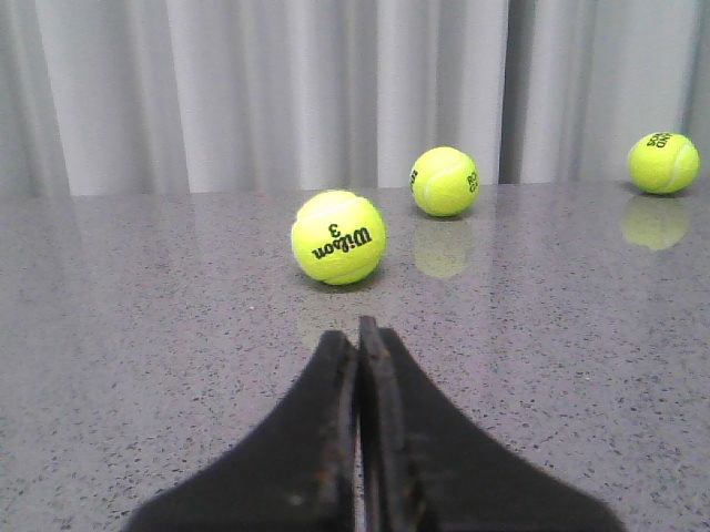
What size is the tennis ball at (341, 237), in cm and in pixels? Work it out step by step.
Actual size ≈ 6.6 cm
Opposite edges: (291, 237), (385, 237)
Apparent size = 385 − 291 = 94 px
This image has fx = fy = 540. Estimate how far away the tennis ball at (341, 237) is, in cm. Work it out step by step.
Depth = focal length × actual size / apparent size = 540 × 6.6 / 94 = 37.9 cm
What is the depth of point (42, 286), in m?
0.413
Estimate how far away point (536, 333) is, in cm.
32.5
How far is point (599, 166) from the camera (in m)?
0.684
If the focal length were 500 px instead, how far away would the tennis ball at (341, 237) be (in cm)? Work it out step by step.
Depth = focal length × actual size / apparent size = 500 × 6.6 / 94 = 35.1 cm
